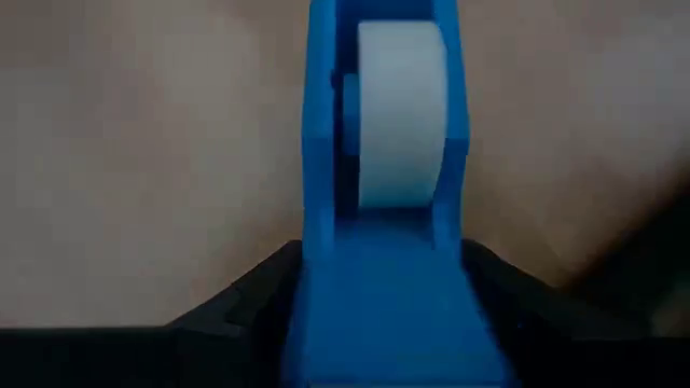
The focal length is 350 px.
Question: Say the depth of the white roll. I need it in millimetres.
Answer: Around 76 millimeters.

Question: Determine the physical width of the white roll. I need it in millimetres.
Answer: That'd be about 19 millimeters.

